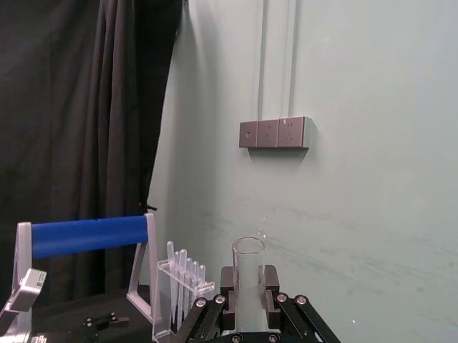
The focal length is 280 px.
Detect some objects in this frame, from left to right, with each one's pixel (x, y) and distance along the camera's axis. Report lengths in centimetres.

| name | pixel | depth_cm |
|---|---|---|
| black curtain | [83, 83] | 115.6 |
| clear test tube rack | [177, 287] | 63.6 |
| mauve wall socket | [248, 131] | 95.4 |
| mauve wall socket | [268, 130] | 88.6 |
| mauve wall socket | [293, 131] | 81.0 |

